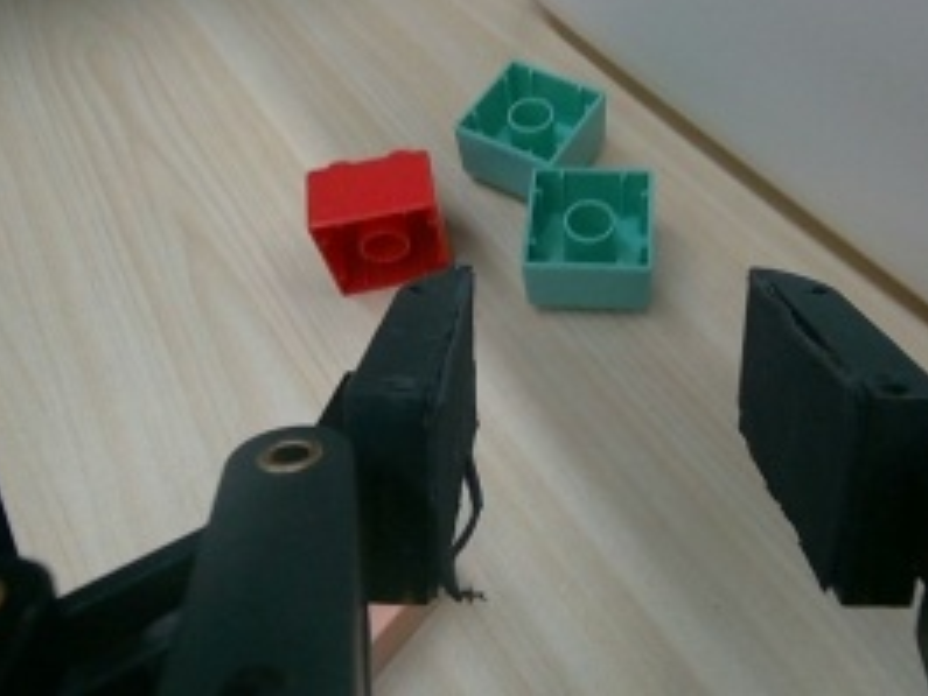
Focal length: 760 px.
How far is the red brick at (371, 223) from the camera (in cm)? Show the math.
Actual span ≈ 3.1 cm
Endpoints: (313, 235), (437, 211)
Apparent span = √((437 − 313)² + (235 − 211)²) = 126 px
Distance = focal length × actual span ÷ apparent span = 760 × 3.1 ÷ 126 = 18.7 cm
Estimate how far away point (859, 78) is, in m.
0.158
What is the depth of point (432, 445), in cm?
7.3
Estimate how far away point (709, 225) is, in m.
0.215
